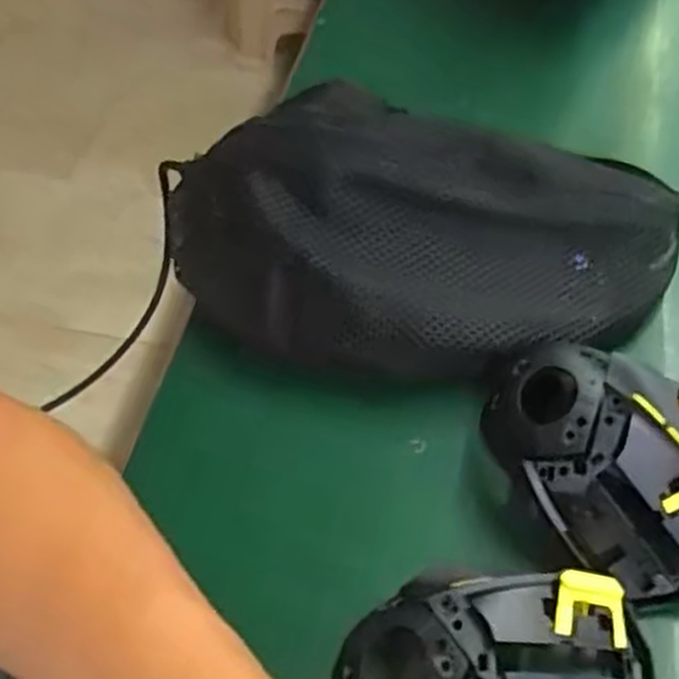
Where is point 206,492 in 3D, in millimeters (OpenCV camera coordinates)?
(-63, 73, 426)

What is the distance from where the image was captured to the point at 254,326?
423 millimetres

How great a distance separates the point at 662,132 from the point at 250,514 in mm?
355

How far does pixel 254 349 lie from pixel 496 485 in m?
0.137

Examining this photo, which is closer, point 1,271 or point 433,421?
point 433,421

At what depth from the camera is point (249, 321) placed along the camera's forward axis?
42.3 centimetres

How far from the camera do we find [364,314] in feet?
1.320

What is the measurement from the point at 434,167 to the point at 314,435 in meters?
0.145

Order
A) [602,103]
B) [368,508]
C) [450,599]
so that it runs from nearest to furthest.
1. [450,599]
2. [368,508]
3. [602,103]

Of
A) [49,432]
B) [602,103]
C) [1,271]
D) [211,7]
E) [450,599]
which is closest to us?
[450,599]

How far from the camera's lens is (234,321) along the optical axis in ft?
1.393

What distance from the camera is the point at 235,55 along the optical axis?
63.84 inches

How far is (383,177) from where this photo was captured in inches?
15.91

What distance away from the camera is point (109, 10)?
1747 millimetres

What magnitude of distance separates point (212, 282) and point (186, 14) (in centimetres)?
142.9

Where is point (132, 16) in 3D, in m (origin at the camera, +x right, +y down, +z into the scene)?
(-0.419, -0.663, 1.719)

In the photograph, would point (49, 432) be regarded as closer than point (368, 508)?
Yes

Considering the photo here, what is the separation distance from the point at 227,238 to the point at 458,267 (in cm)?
11.8

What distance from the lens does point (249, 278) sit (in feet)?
1.373

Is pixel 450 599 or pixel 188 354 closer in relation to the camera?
pixel 450 599

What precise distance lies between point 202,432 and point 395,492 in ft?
0.334

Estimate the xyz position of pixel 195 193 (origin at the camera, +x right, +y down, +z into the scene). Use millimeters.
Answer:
(-74, -77, 443)

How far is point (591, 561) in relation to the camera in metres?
0.337
